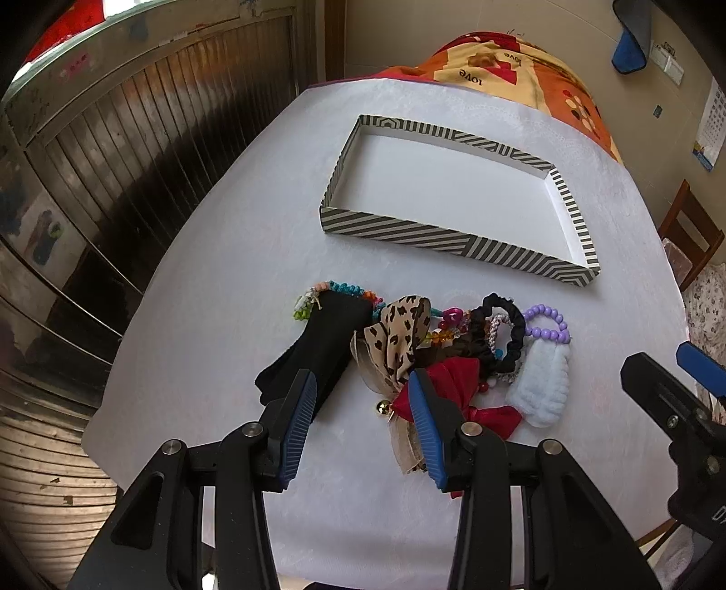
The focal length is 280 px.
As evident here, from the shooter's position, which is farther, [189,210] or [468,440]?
[189,210]

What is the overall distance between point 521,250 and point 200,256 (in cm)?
33.4

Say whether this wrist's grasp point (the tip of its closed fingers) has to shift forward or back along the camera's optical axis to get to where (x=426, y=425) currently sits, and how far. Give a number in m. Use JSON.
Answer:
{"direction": "back", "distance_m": 0.044}

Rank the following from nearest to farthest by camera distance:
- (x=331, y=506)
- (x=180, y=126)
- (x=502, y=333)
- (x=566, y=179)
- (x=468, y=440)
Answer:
(x=468, y=440) < (x=331, y=506) < (x=502, y=333) < (x=180, y=126) < (x=566, y=179)

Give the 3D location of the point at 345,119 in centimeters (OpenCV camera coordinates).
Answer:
(-3.1, -31.5, 40.0)

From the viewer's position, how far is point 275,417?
82mm

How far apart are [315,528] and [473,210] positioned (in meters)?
0.365

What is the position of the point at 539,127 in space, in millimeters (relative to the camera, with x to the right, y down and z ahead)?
(340, -341, 376)

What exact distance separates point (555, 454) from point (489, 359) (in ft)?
0.470

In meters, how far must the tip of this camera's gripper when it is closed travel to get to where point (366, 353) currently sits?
0.067

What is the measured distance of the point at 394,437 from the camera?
0.620 feet

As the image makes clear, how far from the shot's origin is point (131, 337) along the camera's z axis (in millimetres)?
215

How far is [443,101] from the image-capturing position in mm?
396

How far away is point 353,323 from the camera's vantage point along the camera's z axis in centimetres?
20.1

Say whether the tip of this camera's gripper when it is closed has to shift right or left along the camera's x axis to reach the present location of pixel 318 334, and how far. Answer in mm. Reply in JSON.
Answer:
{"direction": "left", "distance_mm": 32}

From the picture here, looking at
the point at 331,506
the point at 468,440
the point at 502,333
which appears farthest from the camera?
the point at 502,333

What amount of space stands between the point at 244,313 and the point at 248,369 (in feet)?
0.172

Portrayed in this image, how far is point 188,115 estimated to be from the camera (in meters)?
0.304

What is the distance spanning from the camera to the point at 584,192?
1.209 ft

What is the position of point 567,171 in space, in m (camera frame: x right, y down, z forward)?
(0.382, -0.248, 0.374)

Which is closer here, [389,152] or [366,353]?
[366,353]

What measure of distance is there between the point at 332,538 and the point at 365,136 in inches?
19.24

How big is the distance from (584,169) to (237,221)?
2.009 ft

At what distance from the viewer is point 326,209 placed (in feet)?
0.822

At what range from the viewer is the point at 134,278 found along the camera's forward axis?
12.35 inches

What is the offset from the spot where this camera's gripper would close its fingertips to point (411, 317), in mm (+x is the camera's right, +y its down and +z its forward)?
(33, -26, 60)

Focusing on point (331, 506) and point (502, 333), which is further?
point (502, 333)
